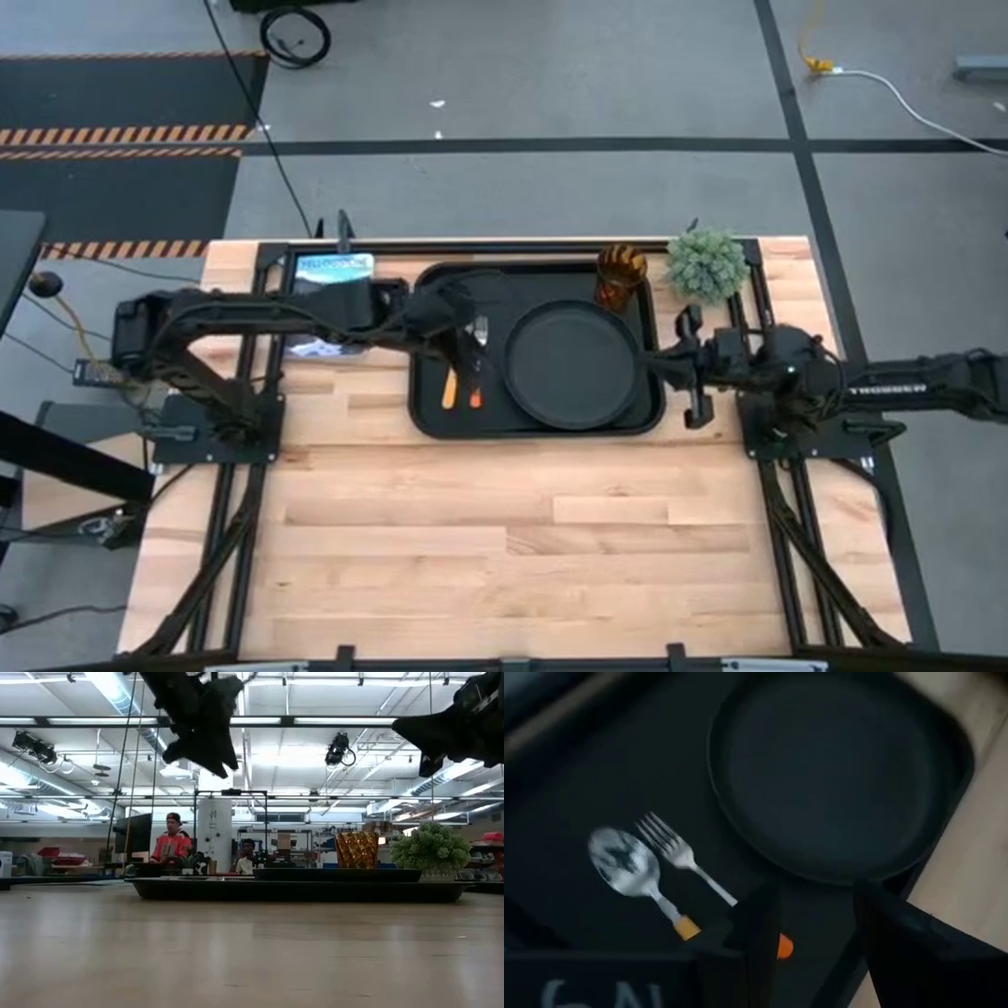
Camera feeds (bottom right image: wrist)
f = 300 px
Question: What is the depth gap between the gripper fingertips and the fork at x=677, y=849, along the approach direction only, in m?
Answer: Looks like 0.149 m.

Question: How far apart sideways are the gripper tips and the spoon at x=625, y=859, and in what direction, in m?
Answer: 0.155 m to the left, approximately.

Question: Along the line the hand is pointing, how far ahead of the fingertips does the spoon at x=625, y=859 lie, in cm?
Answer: 13.8 cm in the pointing direction.

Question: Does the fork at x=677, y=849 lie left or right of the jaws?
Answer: The answer is left.

